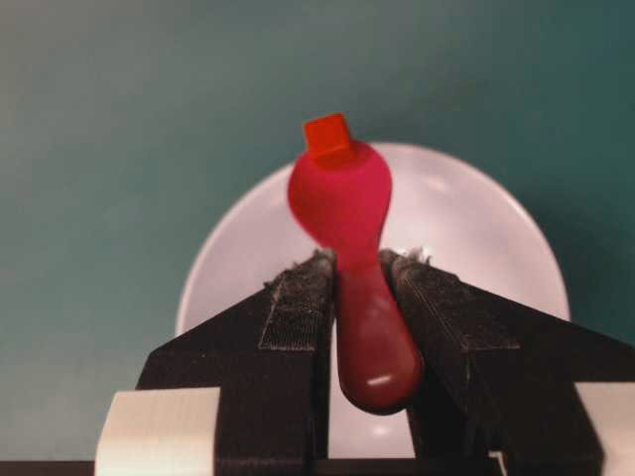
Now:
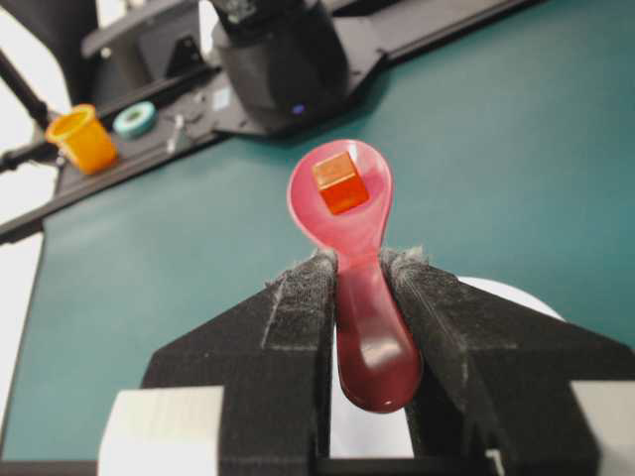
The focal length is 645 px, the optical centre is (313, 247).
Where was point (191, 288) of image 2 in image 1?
[54, 131]
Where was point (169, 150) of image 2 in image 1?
out of view
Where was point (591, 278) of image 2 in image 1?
[552, 122]
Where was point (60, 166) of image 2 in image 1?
out of view
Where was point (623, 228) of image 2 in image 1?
[594, 53]
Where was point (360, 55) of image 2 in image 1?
out of view
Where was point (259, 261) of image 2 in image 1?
[137, 93]
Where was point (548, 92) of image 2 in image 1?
out of view
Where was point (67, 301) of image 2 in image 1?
out of view
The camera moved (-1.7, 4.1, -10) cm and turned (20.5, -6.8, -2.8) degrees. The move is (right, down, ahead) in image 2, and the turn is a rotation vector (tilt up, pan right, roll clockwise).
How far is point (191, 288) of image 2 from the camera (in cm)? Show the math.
Match in image 1: (54, 131)
Lens distortion: small
Corrected for the turn = (54, 131) rotated by (-20.5, 6.8, 2.8) degrees = (140, 354)
Shift in y = 354 - 288 = 66 px
Pixels from centre = 354 - 247 = 107 px
Depth = (focal length * move down - pixels from centre * move ahead) / shift = (645 * 4.1 - 107 * (-10)) / 66 = (2644.5 - (-1070)) / 66 = 3714.5 / 66 = 56.3 cm
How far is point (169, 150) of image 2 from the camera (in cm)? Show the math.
Match in image 1: out of view, so can't triangulate
Estimated depth ~ 72.9 cm
